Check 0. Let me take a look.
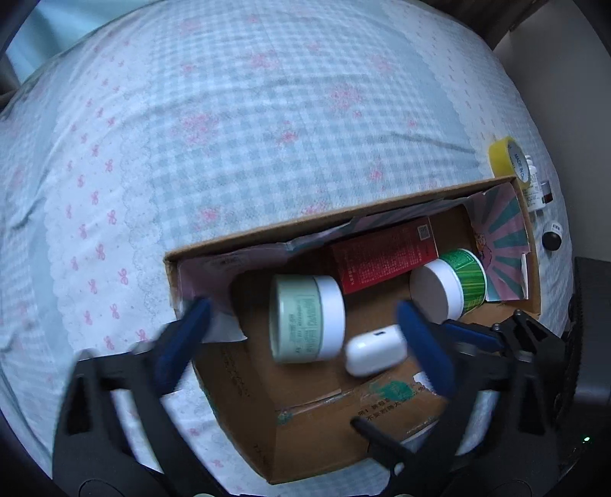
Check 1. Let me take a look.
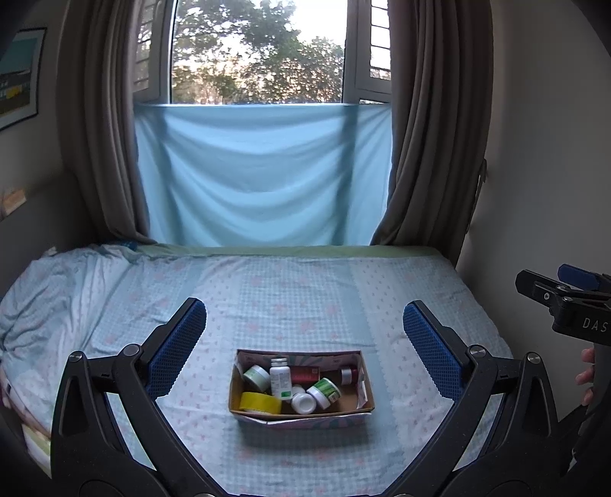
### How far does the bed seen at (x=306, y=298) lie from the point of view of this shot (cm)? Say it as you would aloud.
Seventy-eight centimetres.

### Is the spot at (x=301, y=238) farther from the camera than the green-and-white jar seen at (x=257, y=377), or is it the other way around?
The spot at (x=301, y=238).

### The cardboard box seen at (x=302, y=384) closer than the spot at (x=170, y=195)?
Yes.

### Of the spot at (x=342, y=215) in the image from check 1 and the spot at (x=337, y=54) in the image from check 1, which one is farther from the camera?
The spot at (x=342, y=215) in the image from check 1.

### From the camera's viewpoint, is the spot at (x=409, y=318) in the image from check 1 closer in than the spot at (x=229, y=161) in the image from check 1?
Yes.

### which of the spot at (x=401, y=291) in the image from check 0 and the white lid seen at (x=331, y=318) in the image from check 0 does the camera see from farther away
The spot at (x=401, y=291) in the image from check 0.

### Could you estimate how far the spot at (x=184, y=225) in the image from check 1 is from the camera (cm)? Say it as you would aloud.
One hundred seventeen centimetres.

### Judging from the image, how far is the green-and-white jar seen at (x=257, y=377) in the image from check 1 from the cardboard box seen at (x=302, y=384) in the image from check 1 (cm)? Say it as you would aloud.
Twelve centimetres.

